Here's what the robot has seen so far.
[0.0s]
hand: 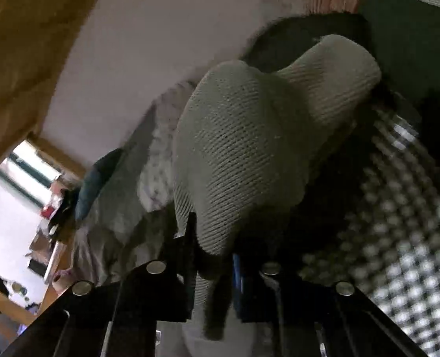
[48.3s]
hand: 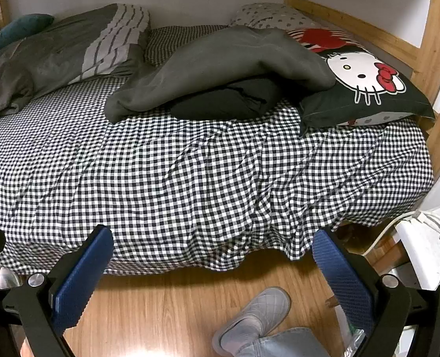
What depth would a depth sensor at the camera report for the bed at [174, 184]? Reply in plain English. The bed at [174, 184] sits about 18.3 inches away.
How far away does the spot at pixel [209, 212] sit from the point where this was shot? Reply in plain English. It's 18.0 inches away.
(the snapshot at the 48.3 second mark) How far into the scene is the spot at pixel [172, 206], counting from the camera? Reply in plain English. Depth: 18.0 inches.
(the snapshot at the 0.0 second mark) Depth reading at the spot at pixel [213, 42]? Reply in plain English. About 42.7 inches from the camera.
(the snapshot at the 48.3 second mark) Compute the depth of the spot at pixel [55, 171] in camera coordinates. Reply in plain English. 18.3 inches from the camera.
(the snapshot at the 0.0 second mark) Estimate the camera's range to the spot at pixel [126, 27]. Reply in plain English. 41.0 inches, roughly.
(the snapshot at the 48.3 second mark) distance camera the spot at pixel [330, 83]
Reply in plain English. That's 19.6 inches.
